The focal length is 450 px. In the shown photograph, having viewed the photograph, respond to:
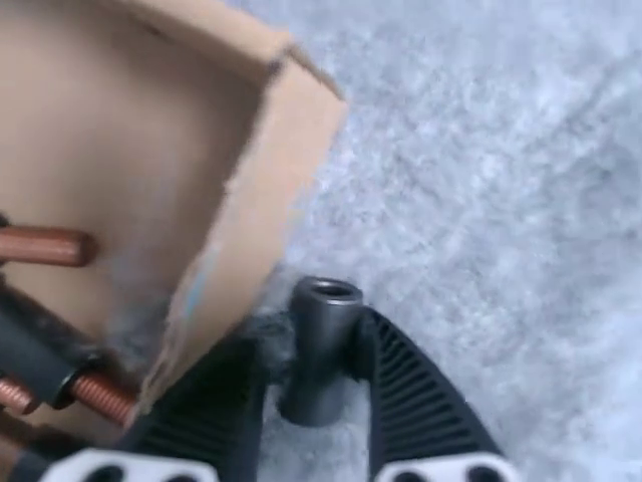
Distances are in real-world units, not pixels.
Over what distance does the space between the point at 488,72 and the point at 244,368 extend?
0.09 m

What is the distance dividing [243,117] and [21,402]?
10.4 cm

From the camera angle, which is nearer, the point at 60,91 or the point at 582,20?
the point at 582,20

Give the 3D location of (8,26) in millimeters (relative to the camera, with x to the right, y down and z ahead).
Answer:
(-94, -62, 130)

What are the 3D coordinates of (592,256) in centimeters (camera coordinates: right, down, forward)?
(6.5, 0.4, 11.4)

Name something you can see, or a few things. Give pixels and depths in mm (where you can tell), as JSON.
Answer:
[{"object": "dark grey sleeve", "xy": [319, 346], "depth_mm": 113}, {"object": "cardboard box", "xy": [256, 215]}]

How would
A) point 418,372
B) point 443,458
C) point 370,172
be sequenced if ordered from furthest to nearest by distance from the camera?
point 370,172
point 418,372
point 443,458

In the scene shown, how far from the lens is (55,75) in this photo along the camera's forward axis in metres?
0.13

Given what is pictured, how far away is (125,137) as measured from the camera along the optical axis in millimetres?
131

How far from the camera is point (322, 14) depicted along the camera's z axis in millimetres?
118

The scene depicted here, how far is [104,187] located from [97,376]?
55 millimetres

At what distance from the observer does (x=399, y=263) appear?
124 millimetres

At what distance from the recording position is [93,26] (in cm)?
12.6

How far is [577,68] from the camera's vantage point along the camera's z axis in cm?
10.8

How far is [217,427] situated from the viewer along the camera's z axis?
83mm

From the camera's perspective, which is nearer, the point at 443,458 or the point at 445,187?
the point at 443,458

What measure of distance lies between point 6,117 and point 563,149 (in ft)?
0.52

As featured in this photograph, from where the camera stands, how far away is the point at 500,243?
118 millimetres
